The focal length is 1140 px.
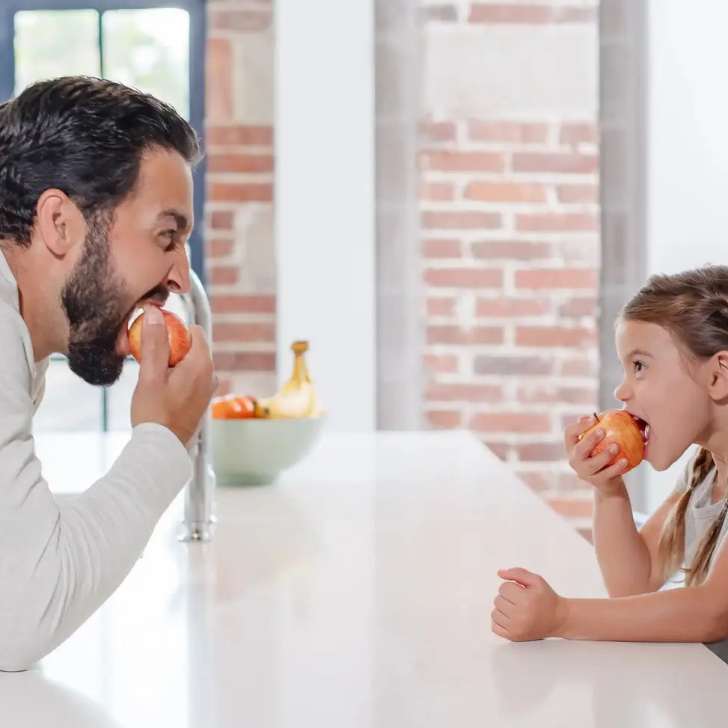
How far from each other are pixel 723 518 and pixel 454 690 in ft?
2.15

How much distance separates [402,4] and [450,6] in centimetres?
13

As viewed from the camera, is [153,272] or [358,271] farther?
[358,271]

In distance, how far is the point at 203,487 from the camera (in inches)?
54.4

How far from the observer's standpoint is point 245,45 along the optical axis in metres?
3.58

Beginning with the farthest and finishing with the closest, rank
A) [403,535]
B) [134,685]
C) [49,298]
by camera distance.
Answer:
[403,535]
[49,298]
[134,685]

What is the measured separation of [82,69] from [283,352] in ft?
4.19

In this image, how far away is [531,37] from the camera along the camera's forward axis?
3.17 metres

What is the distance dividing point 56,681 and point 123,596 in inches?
9.9

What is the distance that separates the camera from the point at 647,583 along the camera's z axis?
4.68ft

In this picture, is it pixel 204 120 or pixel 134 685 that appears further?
pixel 204 120

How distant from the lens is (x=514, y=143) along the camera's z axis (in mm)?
3168

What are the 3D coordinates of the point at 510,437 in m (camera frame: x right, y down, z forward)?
(0.42, 0.21, 3.26)

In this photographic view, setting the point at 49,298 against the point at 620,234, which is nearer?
the point at 49,298

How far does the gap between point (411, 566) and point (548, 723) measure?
19.1 inches

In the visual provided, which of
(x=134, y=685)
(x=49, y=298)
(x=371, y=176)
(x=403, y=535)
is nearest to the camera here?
(x=134, y=685)

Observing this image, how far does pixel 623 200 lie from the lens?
10.7ft

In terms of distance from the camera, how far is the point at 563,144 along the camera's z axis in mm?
3179

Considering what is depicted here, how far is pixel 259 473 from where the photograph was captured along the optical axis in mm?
1717

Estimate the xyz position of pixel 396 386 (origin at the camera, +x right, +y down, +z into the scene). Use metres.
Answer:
(0.09, 0.06, 3.25)

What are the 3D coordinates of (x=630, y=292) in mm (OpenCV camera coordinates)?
(757, -204, 3227)

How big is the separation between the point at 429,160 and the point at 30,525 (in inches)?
96.8

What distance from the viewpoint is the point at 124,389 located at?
3.77 m
